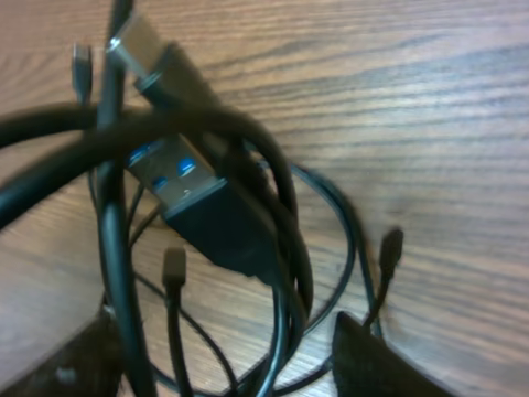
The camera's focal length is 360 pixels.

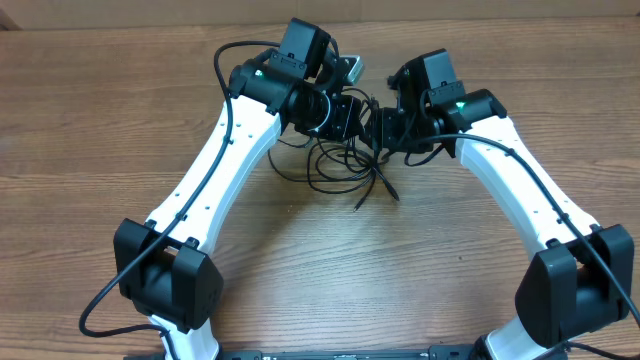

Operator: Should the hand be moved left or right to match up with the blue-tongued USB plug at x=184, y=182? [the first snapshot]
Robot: Left.
